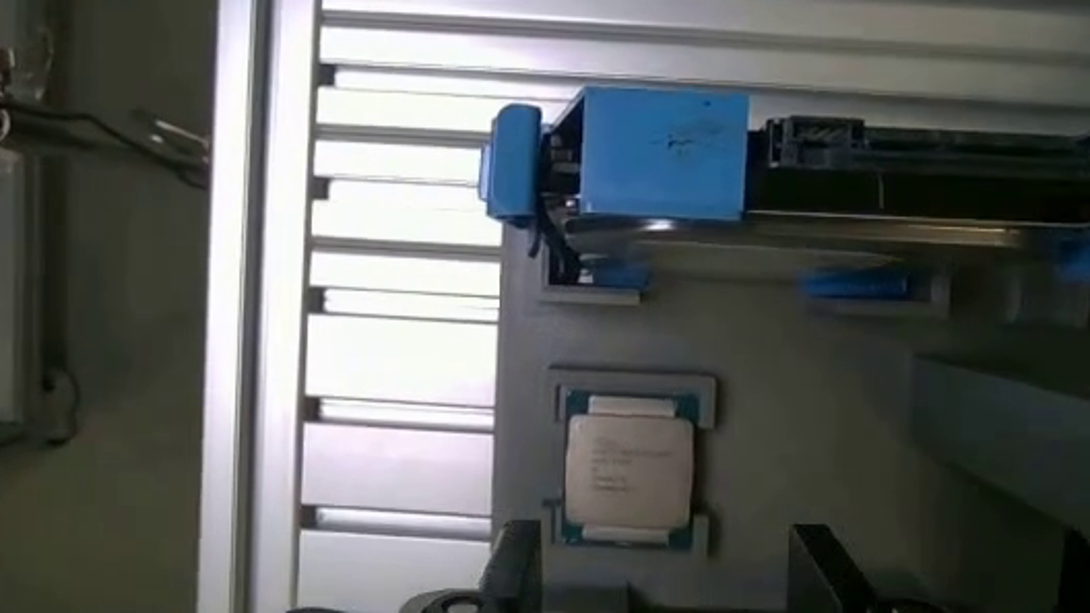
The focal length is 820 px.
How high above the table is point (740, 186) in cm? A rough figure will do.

16

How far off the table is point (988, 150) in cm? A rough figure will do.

16

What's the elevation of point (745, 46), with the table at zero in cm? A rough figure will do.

0

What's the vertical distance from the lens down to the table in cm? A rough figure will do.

29

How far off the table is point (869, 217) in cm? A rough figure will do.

15

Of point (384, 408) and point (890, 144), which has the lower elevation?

point (384, 408)

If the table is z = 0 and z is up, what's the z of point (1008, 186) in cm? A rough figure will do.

15

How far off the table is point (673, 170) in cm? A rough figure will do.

16

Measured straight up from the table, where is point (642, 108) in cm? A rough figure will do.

16

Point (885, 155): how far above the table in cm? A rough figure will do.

16

